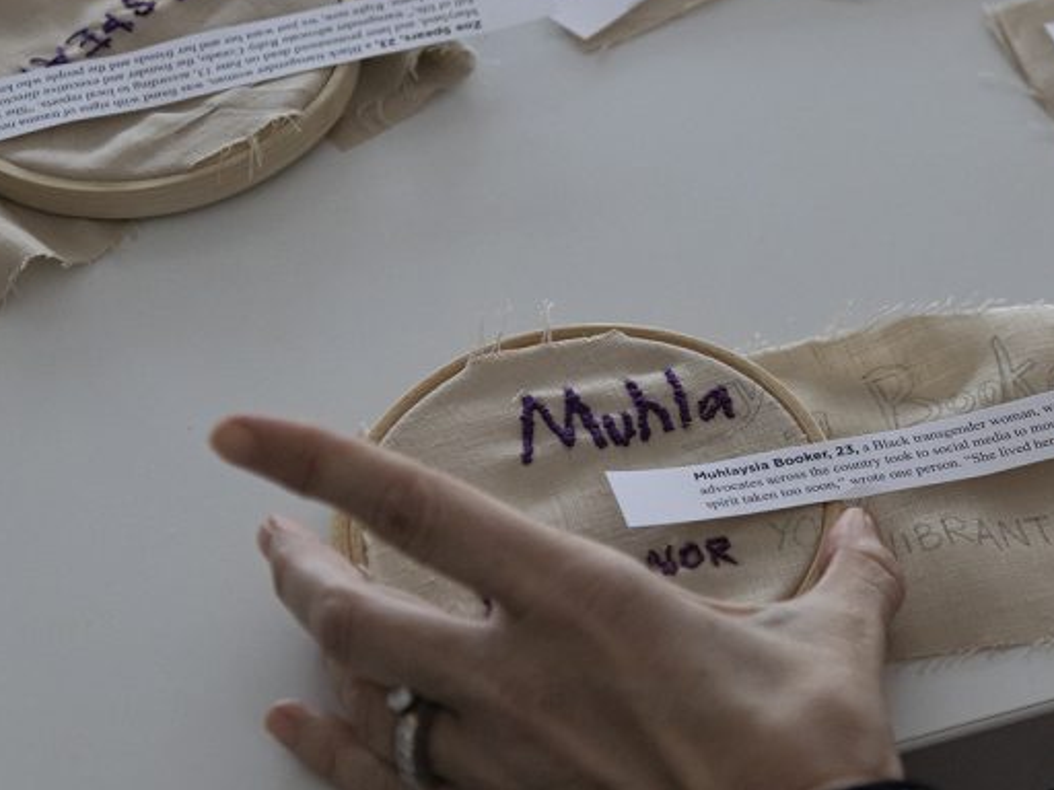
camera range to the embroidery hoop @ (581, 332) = 62.6 centimetres
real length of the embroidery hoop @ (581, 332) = 10.0 centimetres
